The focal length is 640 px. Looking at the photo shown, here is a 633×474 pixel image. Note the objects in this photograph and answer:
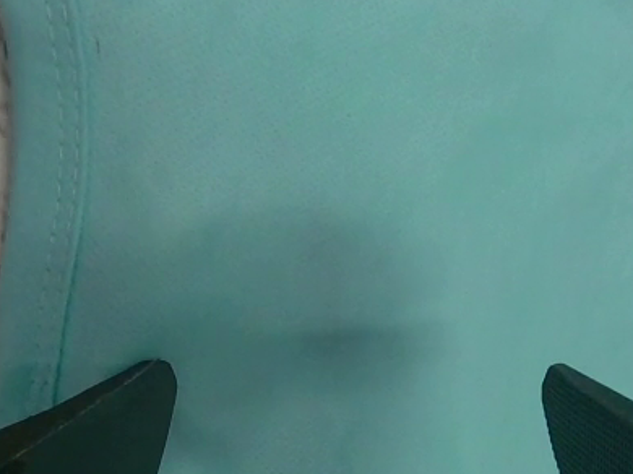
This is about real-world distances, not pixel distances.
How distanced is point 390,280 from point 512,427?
71 mm

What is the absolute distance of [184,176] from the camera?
147mm

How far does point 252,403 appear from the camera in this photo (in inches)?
6.33

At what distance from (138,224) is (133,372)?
0.033 meters

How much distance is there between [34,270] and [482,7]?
0.421 feet

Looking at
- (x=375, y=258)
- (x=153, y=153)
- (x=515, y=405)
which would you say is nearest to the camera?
(x=153, y=153)

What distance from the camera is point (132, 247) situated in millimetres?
144

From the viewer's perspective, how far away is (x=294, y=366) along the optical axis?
164 mm

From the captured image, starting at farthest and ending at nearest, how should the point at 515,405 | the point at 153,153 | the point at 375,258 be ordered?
the point at 515,405 → the point at 375,258 → the point at 153,153

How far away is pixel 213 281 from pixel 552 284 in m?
0.108

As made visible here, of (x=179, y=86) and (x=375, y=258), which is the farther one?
(x=375, y=258)

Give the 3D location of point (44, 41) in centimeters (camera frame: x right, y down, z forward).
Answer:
(-5.3, -3.8, 13.3)

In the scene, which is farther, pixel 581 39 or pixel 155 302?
pixel 581 39

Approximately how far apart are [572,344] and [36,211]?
0.163 metres

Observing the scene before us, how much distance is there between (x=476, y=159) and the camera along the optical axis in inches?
7.01

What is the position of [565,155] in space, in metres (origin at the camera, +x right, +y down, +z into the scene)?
(0.075, -0.025, 0.191)

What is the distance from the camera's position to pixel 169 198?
0.146 meters

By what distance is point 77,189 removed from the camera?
0.138m

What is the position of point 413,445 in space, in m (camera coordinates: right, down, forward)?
(0.029, 0.062, 0.183)

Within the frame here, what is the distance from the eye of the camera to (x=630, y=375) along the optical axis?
21.8 cm

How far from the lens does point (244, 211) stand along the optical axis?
6.05 inches

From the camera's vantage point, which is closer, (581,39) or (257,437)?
(257,437)
